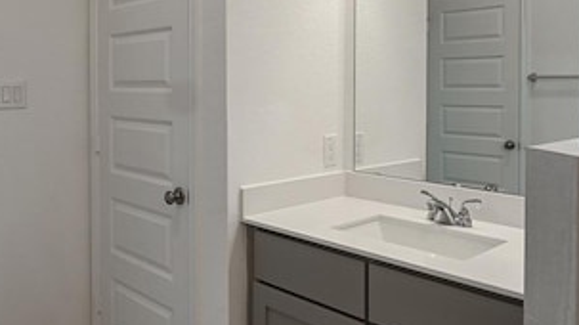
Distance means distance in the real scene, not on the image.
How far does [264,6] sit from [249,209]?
0.68m

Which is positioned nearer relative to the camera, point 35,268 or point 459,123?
point 459,123

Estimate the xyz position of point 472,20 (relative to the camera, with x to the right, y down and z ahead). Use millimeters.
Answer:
(605, -474, 2000)

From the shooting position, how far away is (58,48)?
2.46 meters

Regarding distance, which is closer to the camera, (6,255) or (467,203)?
(467,203)

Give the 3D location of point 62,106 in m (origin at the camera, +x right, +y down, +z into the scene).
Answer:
(-0.99, -0.25, 2.49)

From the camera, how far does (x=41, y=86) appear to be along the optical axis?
7.95 feet

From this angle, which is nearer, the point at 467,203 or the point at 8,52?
the point at 467,203

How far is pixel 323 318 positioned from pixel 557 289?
2.53 feet

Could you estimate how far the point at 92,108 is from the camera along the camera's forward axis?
2553 mm

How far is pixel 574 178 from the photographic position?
106 centimetres

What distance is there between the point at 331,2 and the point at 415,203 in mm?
809

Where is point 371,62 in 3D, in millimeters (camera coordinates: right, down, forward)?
(306, -381, 2250)

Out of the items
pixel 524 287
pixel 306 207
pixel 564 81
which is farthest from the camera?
pixel 306 207

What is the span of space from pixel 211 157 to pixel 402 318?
0.81m

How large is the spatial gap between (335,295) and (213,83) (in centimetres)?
78

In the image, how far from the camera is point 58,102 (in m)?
2.48

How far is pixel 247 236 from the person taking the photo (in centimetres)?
198

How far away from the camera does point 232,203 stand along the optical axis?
75.8 inches

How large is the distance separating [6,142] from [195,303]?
1.05 m

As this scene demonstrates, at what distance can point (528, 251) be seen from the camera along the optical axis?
45.6 inches

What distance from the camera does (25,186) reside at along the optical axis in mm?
2402

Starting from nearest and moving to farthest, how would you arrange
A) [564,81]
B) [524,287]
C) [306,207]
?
[524,287] < [564,81] < [306,207]
